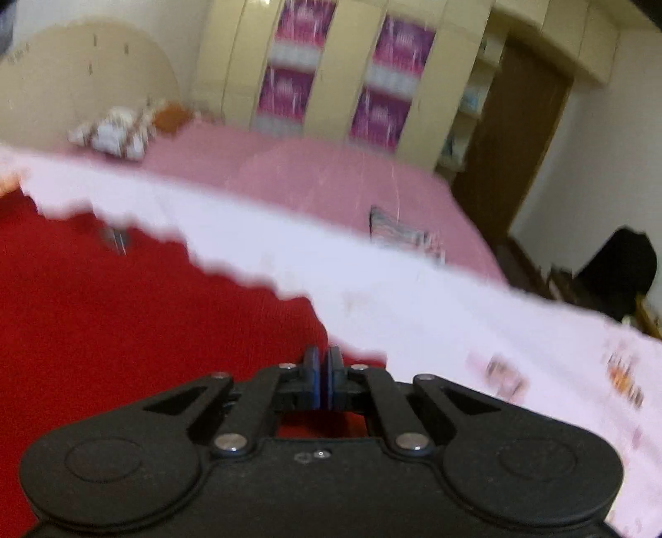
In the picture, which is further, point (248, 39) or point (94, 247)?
point (248, 39)

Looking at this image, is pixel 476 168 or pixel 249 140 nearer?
pixel 249 140

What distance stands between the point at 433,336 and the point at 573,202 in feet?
9.355

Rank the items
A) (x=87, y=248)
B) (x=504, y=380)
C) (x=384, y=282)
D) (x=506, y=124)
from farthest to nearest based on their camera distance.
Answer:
1. (x=506, y=124)
2. (x=384, y=282)
3. (x=504, y=380)
4. (x=87, y=248)

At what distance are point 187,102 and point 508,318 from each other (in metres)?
2.627

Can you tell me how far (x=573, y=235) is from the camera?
6.535 ft

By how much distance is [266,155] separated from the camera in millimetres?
1234

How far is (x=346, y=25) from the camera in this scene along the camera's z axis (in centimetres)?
166.9

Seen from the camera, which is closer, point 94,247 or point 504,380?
point 94,247

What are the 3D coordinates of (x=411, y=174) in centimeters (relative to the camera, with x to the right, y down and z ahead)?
(47.6, -61.6, 162.3)

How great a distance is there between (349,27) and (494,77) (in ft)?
4.629

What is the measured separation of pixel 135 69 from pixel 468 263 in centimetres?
200.4

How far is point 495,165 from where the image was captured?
2.575 metres

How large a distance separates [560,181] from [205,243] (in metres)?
3.185

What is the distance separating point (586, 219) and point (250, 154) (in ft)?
8.436

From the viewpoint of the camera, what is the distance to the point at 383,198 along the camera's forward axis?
114.8 cm

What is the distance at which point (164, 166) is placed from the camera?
1042 millimetres

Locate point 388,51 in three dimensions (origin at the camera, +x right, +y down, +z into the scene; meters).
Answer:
(0.457, -1.712, 1.774)

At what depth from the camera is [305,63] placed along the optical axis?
1.889m

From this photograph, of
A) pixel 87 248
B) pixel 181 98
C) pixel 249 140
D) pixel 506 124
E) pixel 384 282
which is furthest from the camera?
pixel 506 124

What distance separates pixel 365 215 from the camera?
0.968 meters

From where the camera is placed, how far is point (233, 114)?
216.8cm

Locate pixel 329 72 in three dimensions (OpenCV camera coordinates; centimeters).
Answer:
(1.9, -158.5, 192.7)
